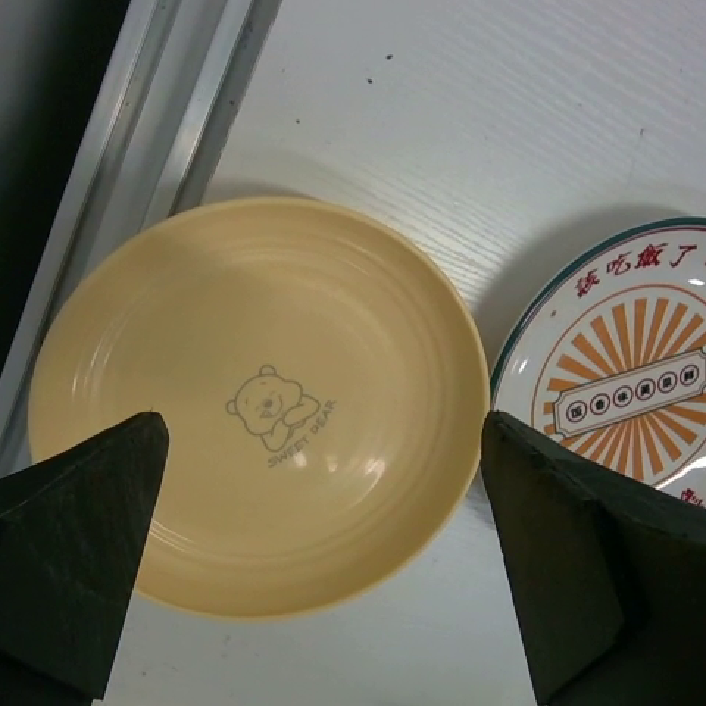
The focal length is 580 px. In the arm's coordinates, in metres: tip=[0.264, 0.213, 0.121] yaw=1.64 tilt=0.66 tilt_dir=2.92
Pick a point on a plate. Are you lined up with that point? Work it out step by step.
Plate: pixel (306, 356)
Spot straight below the gripper: (274, 333)
Offset right in the image ≈ 0.014 m
Offset up in the image ≈ -0.012 m
Image right, in the arm's axes = (cos(yaw), sin(yaw)) = (cos(1.64), sin(1.64)) = (-0.069, 0.998)
Image up, in the arm's axes = (-sin(yaw), cos(yaw)) = (-0.998, -0.069)
Move = offset right × image right + offset up × image up = 0.014 × (-0.069, 0.998) + (-0.012) × (-0.998, -0.069) = (0.011, 0.015) m
Target = tip + move = (0.264, 0.213) + (0.011, 0.015) = (0.275, 0.228) m
Length of the move = √(0.011² + 0.015²) = 0.019 m
Lined up (within 0.02 m)? 0.019 < 0.02, so yes
